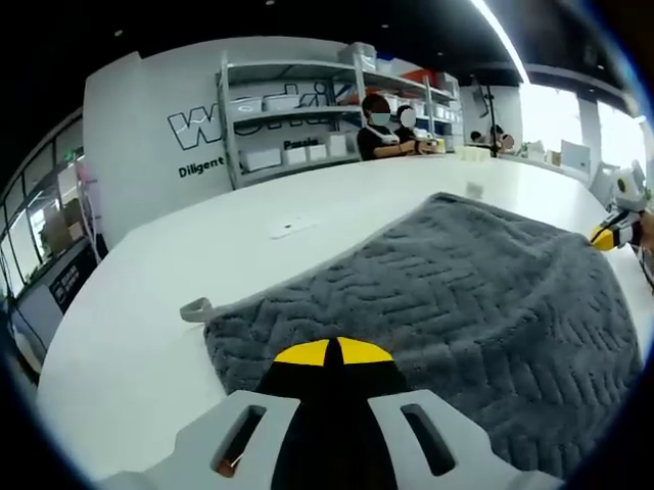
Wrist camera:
[request] farther from camera: pixel (454, 219) than pixel (334, 173)?
[reply] no
[request] For pixel (362, 317) and pixel (429, 216), whose distance to the camera is larger? Answer in a sentence.
[reply] That would be pixel (429, 216).
[request] Is it pixel (205, 350) or pixel (291, 112) that's farther from the camera? Tell me briefly.
[reply] Looks like pixel (291, 112).
